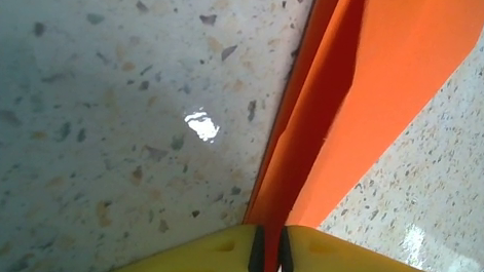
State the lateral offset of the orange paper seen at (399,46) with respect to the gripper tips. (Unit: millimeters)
Probably 35 mm to the right.
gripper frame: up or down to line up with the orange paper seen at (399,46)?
Shift up.
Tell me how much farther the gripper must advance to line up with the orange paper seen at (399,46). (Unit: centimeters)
Roughly 3.7 cm ahead of the tips.
